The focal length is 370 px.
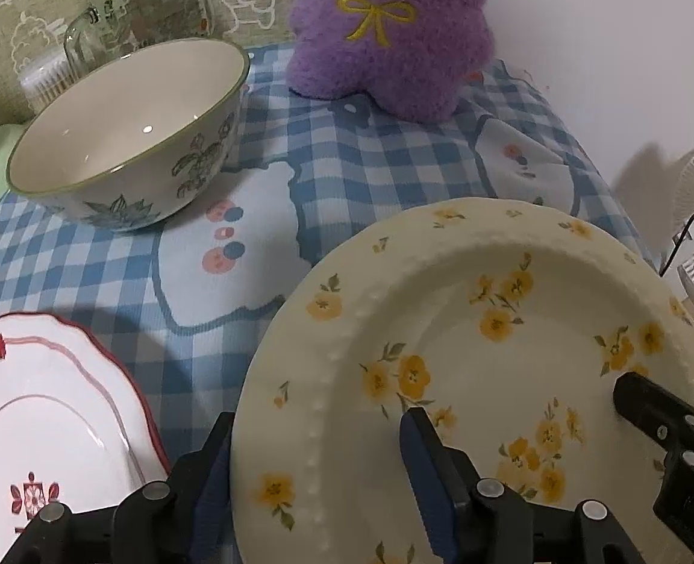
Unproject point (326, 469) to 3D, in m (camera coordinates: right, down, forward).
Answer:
(-0.005, 0.053, 0.096)

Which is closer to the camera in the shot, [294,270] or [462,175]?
[294,270]

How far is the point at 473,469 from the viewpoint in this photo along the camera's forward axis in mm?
82

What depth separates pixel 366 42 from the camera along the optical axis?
186 millimetres

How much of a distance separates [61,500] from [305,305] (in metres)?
0.133

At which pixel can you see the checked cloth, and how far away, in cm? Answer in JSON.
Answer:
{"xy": [122, 262], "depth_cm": 16.5}

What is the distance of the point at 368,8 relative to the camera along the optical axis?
0.171m

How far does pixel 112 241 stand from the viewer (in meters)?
0.172

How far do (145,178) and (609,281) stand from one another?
19.0 cm

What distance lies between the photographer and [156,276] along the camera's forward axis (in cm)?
16.1

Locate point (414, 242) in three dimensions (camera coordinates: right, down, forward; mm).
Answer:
(25, -15, 137)

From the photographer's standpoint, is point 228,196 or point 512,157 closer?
point 228,196

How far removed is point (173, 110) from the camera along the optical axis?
6.74 inches

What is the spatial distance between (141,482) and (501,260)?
15.3cm

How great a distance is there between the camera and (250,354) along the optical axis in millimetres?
142

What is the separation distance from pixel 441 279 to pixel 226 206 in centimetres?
11.5

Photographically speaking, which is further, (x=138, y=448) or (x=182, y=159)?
(x=182, y=159)

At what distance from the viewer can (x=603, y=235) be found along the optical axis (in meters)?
0.142
